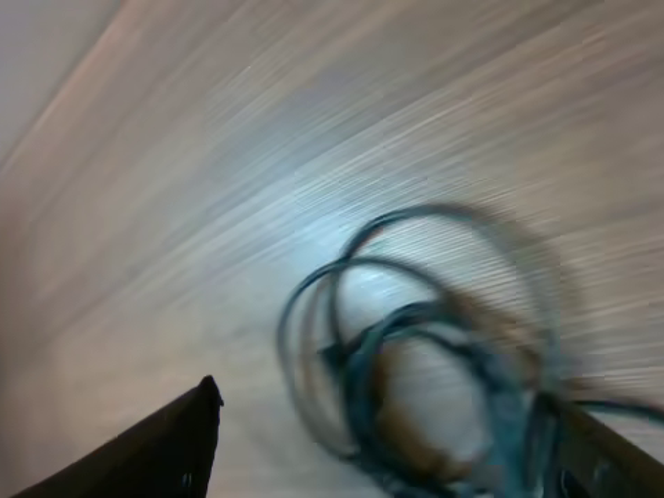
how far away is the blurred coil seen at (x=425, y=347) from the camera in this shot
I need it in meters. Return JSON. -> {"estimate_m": 0.279}
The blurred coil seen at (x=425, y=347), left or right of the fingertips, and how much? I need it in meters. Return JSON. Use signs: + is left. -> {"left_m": -0.028}
